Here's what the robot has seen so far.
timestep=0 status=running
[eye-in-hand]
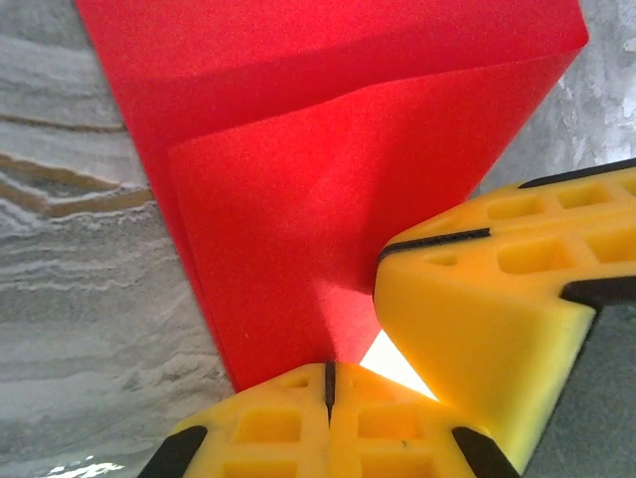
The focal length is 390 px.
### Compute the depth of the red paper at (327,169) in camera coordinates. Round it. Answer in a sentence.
The z-distance from the camera to the red paper at (327,169) is 3 in.

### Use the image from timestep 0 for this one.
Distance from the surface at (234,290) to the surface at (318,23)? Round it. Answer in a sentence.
The straight-line distance between the surface at (318,23) and the surface at (234,290) is 2 in.

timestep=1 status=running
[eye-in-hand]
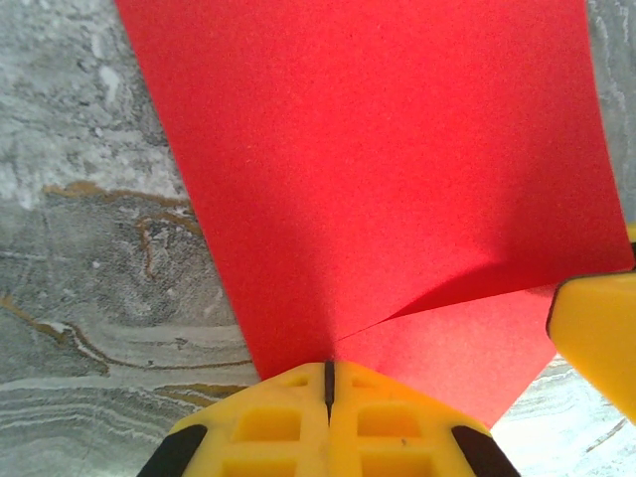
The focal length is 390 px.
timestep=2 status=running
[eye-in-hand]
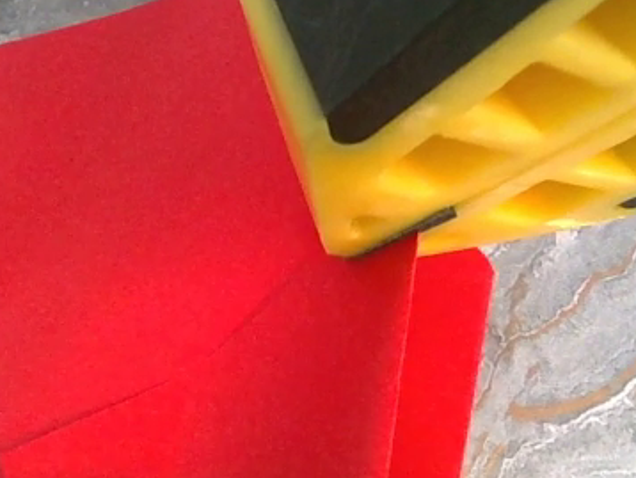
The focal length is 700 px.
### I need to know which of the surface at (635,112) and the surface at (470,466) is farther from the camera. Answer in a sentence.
In this photo, of the surface at (635,112) and the surface at (470,466), the more distant one is the surface at (470,466).

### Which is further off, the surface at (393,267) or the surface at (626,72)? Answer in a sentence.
In terms of distance to the camera, between the surface at (393,267) and the surface at (626,72) the larger belongs to the surface at (393,267).

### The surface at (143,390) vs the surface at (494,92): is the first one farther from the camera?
yes

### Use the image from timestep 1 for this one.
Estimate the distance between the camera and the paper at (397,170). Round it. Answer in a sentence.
The paper at (397,170) lies at roughly 3 in from the camera.

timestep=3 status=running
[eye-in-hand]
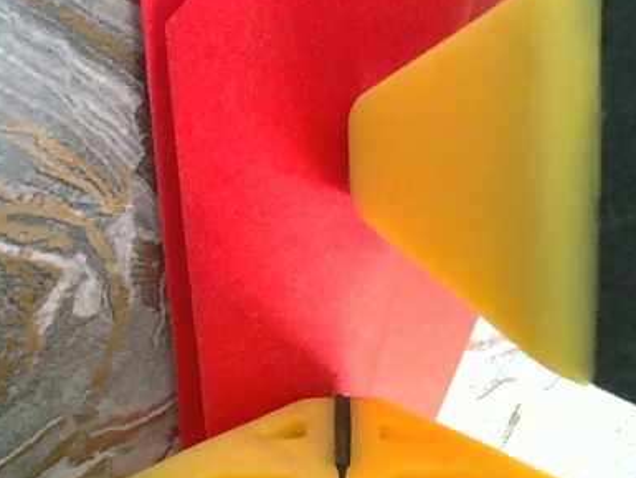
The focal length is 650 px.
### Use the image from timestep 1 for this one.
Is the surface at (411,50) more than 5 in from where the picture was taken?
no

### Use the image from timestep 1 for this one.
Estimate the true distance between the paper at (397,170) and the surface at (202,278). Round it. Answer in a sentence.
From the paper at (397,170) to the surface at (202,278) it is 2 in.

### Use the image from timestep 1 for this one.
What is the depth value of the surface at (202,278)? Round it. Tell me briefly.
The camera depth at the surface at (202,278) is 3 in.

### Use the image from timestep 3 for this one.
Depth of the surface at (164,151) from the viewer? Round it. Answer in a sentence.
The z-distance from the camera to the surface at (164,151) is 3 in.

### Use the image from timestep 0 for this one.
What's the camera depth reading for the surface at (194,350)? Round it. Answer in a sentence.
In camera coordinates, the surface at (194,350) has a depth of 3 in.

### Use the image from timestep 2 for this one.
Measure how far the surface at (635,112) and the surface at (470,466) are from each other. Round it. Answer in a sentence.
Measured point to point, the surface at (635,112) and the surface at (470,466) are 3 in apart.

